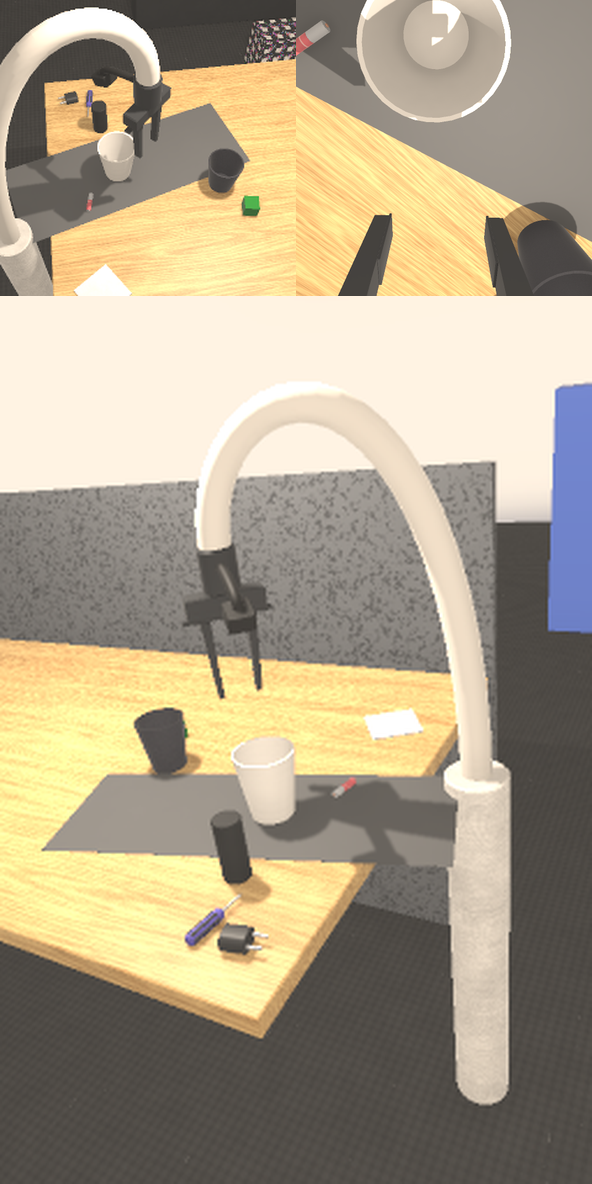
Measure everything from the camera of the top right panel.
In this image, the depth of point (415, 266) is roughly 0.37 metres.
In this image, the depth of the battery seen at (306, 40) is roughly 0.26 metres.
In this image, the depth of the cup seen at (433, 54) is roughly 0.27 metres.
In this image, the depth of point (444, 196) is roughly 0.33 metres.
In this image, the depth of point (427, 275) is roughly 0.38 metres.
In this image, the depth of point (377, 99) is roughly 0.29 metres.
